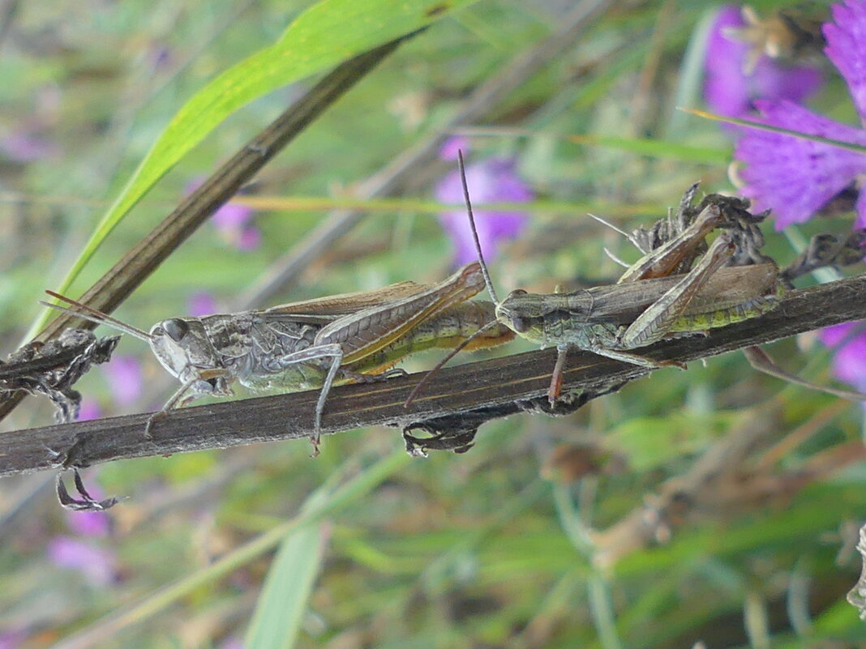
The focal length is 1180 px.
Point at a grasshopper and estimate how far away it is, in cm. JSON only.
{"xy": [313, 339], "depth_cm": 7.0}
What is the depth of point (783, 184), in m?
0.07
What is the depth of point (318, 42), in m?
0.07
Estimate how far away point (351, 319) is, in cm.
6.9
